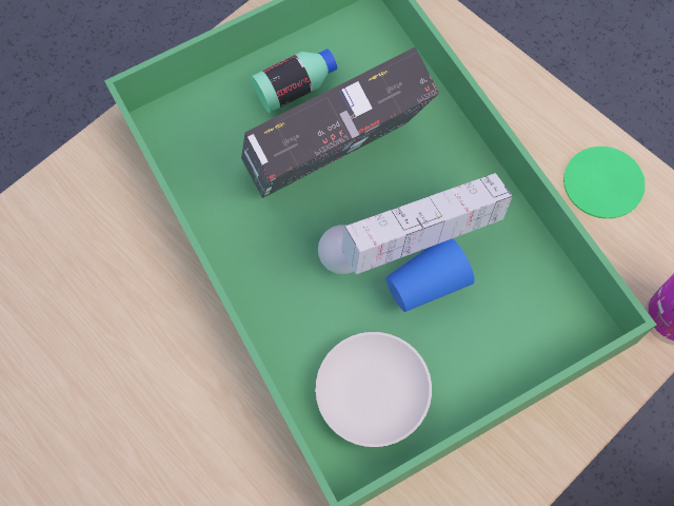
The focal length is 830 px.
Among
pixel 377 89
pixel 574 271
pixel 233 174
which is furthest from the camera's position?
pixel 233 174

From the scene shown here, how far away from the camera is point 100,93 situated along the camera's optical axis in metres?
2.134

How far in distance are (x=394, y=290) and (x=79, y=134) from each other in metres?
0.480

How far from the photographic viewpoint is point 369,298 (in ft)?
3.294

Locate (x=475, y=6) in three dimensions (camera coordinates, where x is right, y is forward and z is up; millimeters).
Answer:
(363, 2180, 644)

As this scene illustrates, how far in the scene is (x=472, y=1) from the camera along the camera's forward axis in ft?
7.175

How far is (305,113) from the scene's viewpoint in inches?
35.53

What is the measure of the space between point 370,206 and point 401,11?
278 mm

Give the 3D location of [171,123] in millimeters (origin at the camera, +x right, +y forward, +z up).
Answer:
(-221, 1108, 172)

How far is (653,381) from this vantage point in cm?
95.5

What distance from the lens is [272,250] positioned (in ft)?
3.390

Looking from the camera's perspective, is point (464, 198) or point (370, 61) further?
point (370, 61)

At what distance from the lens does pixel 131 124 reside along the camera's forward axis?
102.6 cm

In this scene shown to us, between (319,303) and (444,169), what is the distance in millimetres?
238

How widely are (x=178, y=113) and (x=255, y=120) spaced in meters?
0.105

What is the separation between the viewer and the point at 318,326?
0.994 metres

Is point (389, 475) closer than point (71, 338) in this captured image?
Yes
